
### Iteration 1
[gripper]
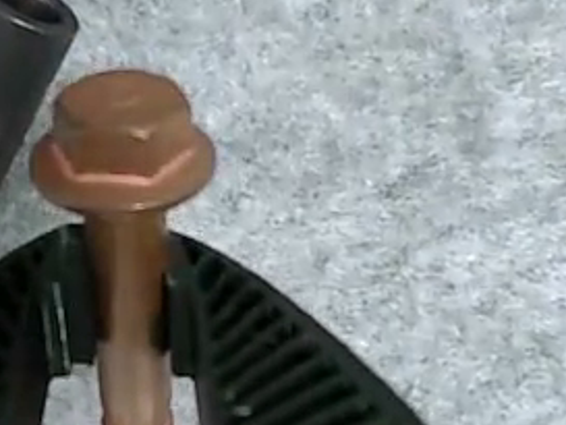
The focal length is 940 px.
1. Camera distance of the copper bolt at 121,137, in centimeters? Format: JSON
{"result_cm": 10.7}
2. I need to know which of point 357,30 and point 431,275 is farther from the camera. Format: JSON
{"result": "point 431,275"}

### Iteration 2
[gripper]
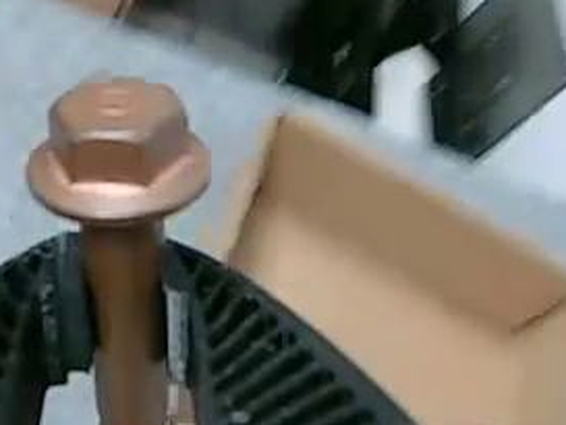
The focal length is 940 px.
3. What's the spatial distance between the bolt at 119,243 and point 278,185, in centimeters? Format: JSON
{"result_cm": 40.3}
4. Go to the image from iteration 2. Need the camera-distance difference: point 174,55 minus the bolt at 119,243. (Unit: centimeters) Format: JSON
{"result_cm": 45.4}
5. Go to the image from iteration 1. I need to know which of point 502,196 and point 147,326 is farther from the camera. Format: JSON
{"result": "point 502,196"}
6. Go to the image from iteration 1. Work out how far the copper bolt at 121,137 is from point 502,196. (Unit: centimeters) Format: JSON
{"result_cm": 9.8}
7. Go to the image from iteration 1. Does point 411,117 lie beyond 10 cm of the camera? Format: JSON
{"result": true}
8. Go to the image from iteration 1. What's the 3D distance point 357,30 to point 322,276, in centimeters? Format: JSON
{"result_cm": 5.3}
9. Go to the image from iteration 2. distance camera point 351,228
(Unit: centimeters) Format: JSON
{"result_cm": 53.1}
